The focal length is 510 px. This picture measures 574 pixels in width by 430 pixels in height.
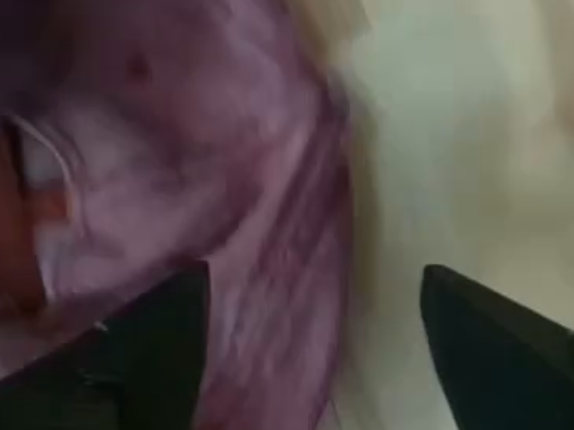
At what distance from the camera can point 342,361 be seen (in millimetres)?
142

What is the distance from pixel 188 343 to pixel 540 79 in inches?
3.86

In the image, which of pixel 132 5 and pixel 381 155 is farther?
pixel 132 5

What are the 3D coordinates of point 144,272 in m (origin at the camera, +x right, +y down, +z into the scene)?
(-0.045, 0.018, 0.163)

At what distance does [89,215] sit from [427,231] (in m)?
0.11

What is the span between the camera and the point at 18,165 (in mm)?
180

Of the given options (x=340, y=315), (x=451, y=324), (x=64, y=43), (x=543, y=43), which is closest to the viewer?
(x=451, y=324)

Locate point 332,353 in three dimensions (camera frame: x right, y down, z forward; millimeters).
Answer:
(13, 38, 142)

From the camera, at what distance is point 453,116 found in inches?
5.00

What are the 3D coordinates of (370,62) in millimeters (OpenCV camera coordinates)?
(22, -40, 134)

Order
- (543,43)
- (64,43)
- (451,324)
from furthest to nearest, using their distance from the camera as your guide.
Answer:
(64,43)
(543,43)
(451,324)

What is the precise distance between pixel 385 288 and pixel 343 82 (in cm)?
5.6

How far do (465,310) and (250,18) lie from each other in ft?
0.32

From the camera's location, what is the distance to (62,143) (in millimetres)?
171

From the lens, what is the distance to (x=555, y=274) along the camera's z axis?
121 mm

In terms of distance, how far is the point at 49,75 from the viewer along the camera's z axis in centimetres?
16.9

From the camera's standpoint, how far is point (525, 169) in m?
0.12

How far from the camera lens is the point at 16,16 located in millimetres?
163

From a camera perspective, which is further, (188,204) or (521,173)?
(188,204)

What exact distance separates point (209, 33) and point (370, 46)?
48 millimetres

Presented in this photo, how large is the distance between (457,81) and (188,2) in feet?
0.27

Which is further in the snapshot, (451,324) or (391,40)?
(391,40)

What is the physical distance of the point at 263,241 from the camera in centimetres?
14.4
